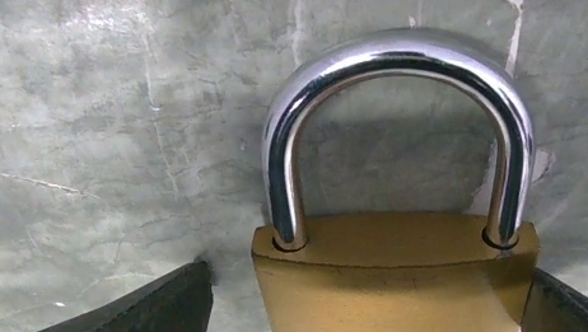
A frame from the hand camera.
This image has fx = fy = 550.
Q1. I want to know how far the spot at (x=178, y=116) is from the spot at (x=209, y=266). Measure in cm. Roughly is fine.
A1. 5 centimeters

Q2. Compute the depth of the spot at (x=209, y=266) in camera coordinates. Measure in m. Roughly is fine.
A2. 0.15 meters

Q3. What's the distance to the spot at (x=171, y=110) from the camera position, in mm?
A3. 121 millimeters

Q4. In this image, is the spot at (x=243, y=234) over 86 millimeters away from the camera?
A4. Yes

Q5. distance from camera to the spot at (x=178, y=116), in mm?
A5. 121 millimeters

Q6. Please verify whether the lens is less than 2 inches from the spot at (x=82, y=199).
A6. No

